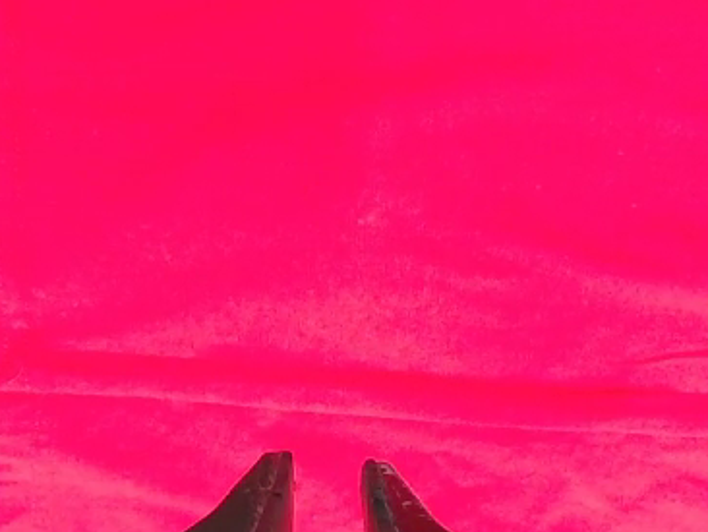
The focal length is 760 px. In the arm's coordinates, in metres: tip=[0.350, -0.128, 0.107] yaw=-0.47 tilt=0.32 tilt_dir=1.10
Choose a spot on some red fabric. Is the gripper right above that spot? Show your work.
Red fabric: at (563, 227)
Spot straight below the gripper: (331, 284)
Error right in the picture ≈ 0.066 m
Error up in the picture ≈ 0.020 m
Picture right, in the arm's axes = (cos(yaw), sin(yaw)) = (cos(-0.47), sin(-0.47)) = (0.892, -0.453)
Picture up, in the arm's axes = (-sin(yaw), cos(yaw)) = (0.453, 0.892)
Move = error right × picture right + error up × picture up = 0.066 × (0.892, -0.453) + 0.020 × (0.453, 0.892) = (0.068, -0.012) m
New position = tip + move = (0.350, -0.128) + (0.068, -0.012) = (0.418, -0.140) m
Length of the move = √(0.068² + (-0.012)²) = 0.069 m
Lined up (within 0.02 m)? 0.069 ≥ 0.02, so no
